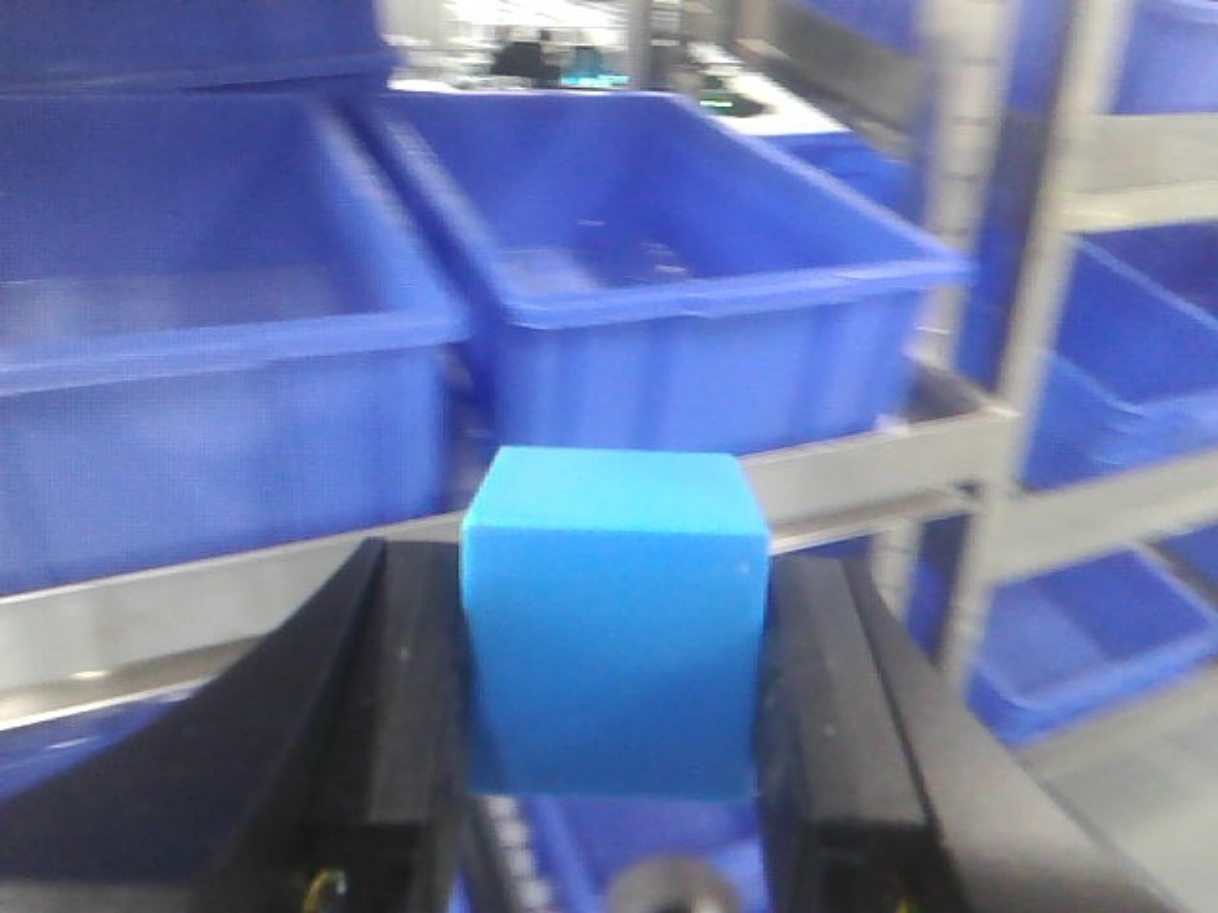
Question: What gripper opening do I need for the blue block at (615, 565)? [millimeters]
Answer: 33

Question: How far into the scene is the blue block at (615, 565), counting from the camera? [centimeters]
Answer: 10.5

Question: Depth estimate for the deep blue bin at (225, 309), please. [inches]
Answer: 31.7

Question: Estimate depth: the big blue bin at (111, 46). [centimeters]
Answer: 81.6

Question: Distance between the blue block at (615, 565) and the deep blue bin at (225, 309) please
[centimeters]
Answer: 77.3

